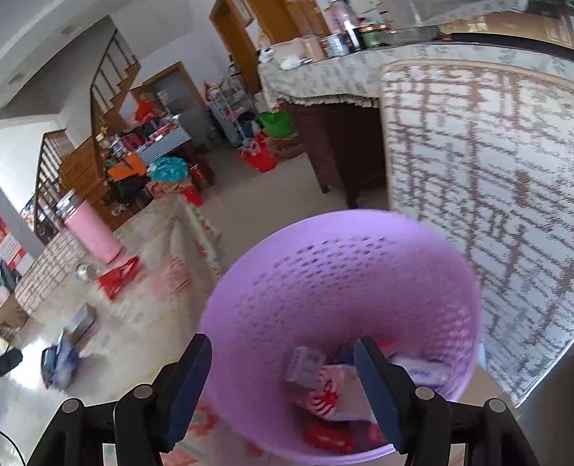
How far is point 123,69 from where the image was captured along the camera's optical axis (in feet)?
11.338

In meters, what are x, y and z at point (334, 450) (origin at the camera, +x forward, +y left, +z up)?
(0.210, -0.052, -0.226)

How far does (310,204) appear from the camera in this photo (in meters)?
1.835

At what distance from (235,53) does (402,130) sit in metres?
3.780

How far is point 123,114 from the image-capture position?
3.657 metres

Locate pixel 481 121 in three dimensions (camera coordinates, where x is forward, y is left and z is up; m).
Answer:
(0.238, -0.232, 0.145)

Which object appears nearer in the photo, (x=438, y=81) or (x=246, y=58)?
(x=438, y=81)

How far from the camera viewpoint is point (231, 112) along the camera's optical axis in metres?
3.601

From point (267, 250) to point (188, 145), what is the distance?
298.8 centimetres

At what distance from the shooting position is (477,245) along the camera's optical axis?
317mm

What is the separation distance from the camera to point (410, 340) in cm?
28.3

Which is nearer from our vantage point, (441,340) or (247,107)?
(441,340)

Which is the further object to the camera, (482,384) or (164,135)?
(164,135)

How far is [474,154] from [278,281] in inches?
11.53

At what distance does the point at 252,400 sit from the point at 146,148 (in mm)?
3011

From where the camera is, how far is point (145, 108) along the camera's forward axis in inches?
104.64

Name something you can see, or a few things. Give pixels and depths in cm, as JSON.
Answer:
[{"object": "purple basket", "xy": [330, 282], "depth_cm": 30.3}, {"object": "red-striped packet", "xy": [326, 395], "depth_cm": 25.9}, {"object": "white box", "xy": [304, 362], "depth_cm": 28.7}, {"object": "woven cover", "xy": [504, 186], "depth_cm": 24.1}, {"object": "red pack", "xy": [328, 436], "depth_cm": 22.1}]

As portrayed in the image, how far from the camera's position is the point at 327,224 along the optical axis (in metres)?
0.263
